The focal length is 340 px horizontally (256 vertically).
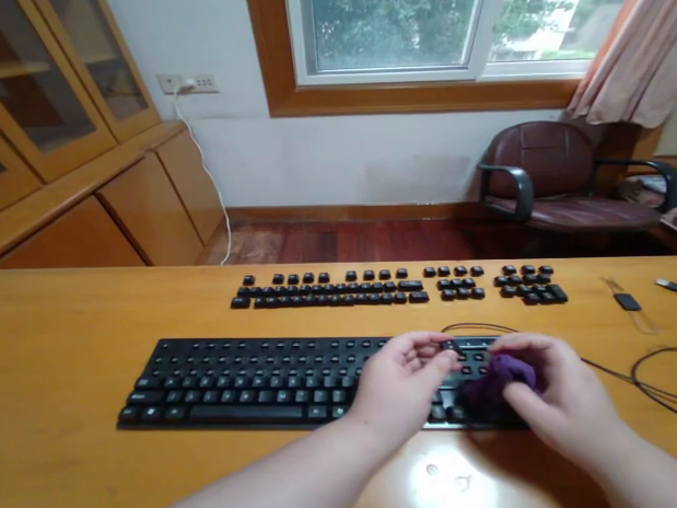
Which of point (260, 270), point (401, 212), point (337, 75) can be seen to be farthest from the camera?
point (401, 212)

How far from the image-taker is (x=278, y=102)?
57.80 inches

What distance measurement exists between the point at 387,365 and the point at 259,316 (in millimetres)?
226

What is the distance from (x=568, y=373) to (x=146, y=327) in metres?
0.468

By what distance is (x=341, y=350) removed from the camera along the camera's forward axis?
414 millimetres

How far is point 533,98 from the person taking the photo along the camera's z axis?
4.872 feet

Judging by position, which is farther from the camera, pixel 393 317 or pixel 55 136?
pixel 55 136

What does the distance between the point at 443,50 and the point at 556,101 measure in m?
5.699

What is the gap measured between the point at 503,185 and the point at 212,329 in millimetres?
1319

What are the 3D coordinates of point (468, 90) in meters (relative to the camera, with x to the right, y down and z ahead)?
(0.548, -0.916, 1.450)

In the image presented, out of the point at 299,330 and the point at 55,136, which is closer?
the point at 299,330

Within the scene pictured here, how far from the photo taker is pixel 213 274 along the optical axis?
0.547 meters

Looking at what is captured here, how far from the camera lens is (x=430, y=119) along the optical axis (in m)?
1.576

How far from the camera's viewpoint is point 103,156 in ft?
3.572

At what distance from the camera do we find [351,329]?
44.6 cm

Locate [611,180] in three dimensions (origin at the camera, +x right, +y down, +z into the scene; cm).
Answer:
(117.6, -41.8, 149.2)

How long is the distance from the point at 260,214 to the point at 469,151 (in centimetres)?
118.6

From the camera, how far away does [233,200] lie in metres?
1.919

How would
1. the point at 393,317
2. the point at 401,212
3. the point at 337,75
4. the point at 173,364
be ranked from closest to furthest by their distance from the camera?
the point at 173,364
the point at 393,317
the point at 337,75
the point at 401,212

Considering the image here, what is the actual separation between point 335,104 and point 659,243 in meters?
1.518

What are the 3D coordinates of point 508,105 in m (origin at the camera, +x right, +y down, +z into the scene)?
(0.751, -0.869, 1.520)

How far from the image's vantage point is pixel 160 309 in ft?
1.579
